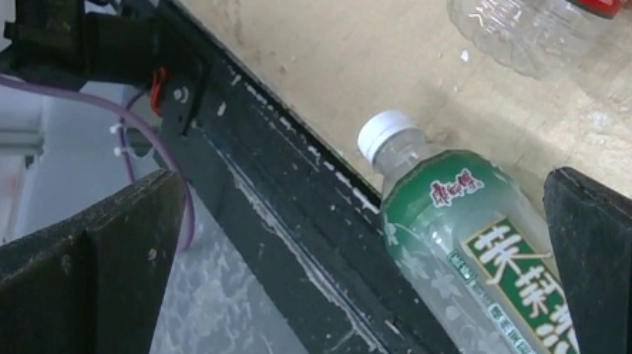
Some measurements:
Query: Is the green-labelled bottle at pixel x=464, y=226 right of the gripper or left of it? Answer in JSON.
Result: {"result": "right"}
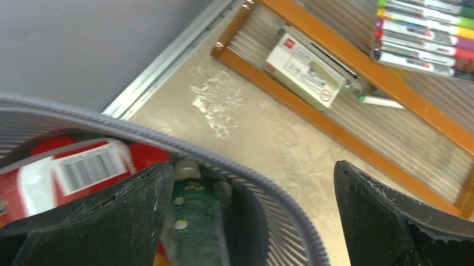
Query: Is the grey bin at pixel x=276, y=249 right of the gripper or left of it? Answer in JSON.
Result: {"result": "right"}
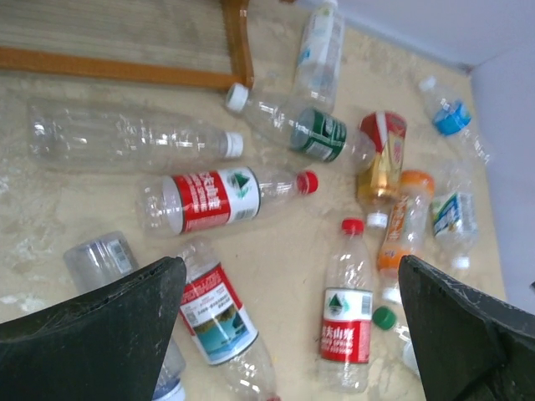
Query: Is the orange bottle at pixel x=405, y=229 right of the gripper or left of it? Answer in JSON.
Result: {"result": "right"}
